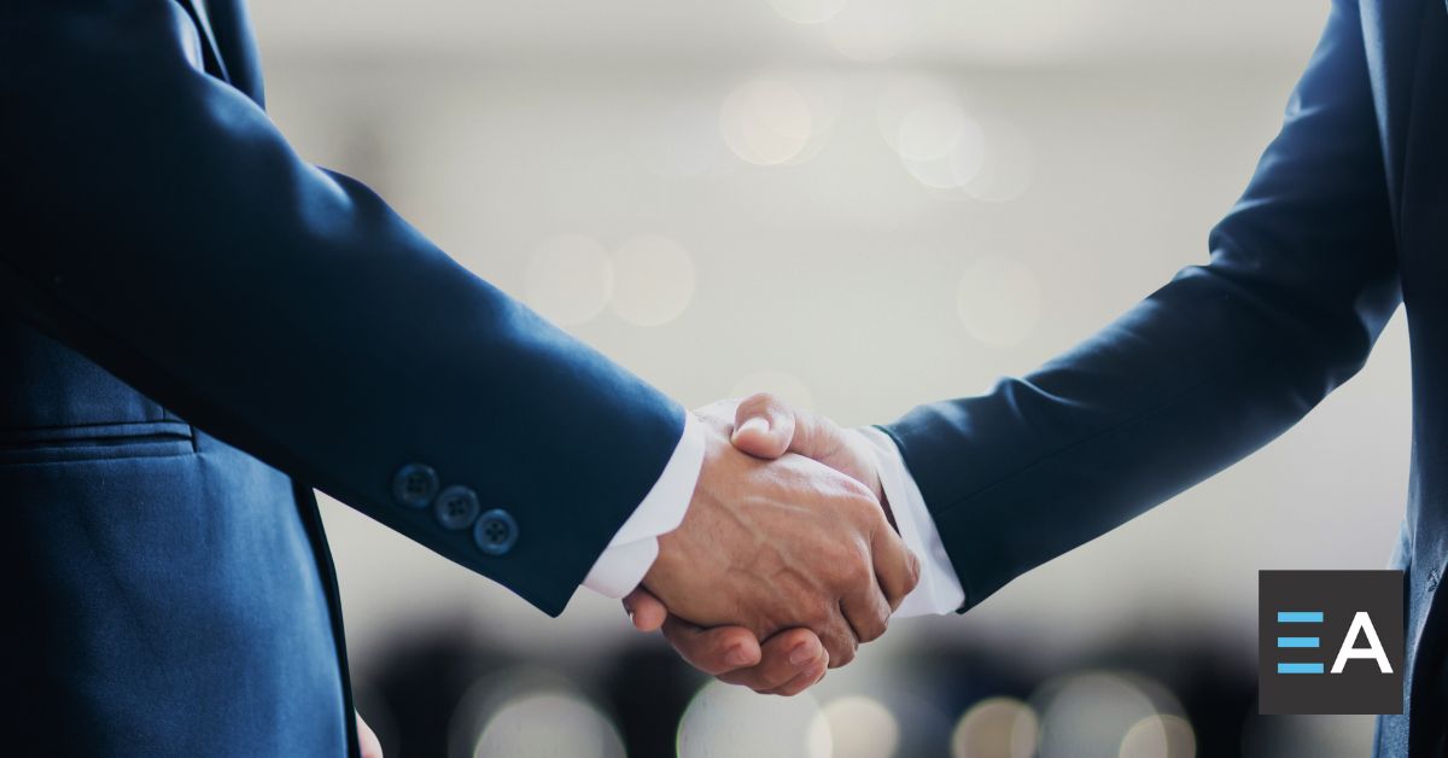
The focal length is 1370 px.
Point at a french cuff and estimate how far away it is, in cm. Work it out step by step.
Position in the image: (650, 519)
Edges: (603, 596), (702, 430)
Span in pixels = sqrt((702 - 603)^2 + (596 - 430)^2) = 193 px
Physical span: about 8.7 cm
Distance = focal length * physical span / span in pixels = 1370 * 8.7 / 193 = 61.8 cm
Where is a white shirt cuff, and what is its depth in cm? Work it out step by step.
Position in the image: (915, 532)
Edges: (871, 426), (943, 613)
Span in pixels = sqrt((943 - 871)^2 + (613 - 426)^2) = 200 px
Physical span: about 11.0 cm
Distance = focal length * physical span / span in pixels = 1370 * 11.0 / 200 = 75.3 cm
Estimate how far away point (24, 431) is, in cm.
50.3
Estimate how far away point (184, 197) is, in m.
0.52
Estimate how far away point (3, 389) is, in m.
0.50
